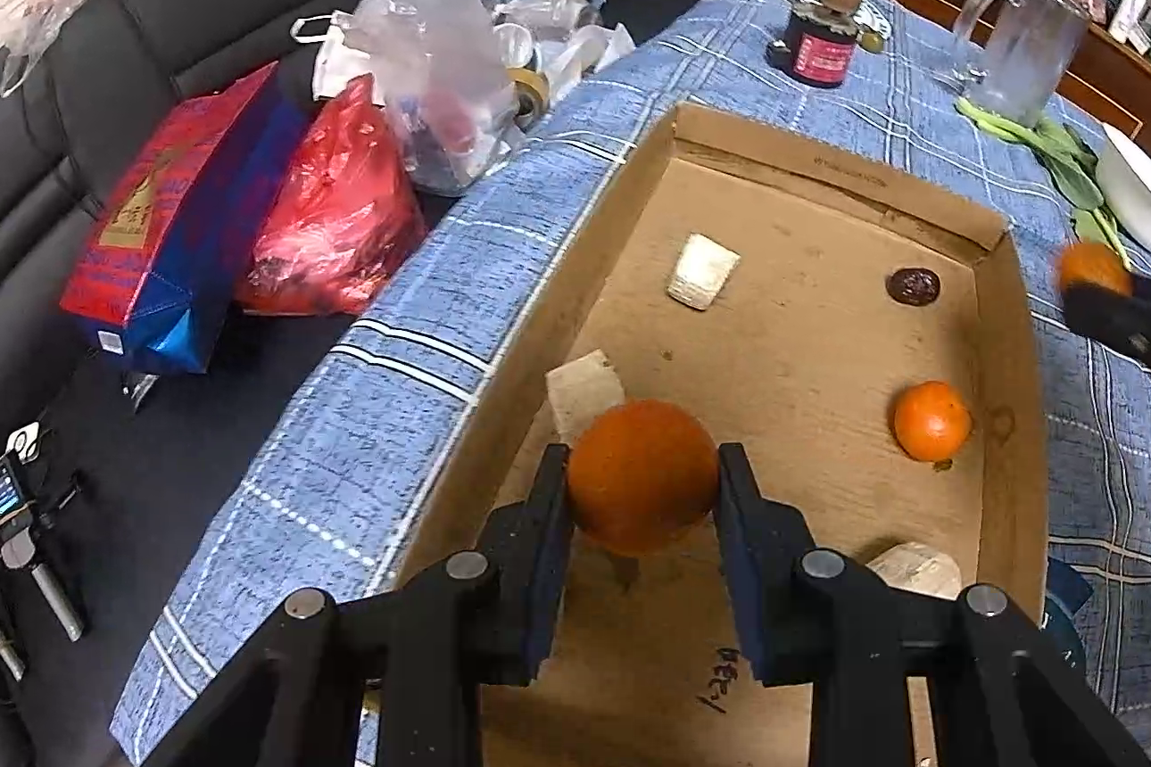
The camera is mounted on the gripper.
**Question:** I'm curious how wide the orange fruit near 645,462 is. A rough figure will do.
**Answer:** ~31 mm

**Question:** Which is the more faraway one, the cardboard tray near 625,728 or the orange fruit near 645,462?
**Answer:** The cardboard tray

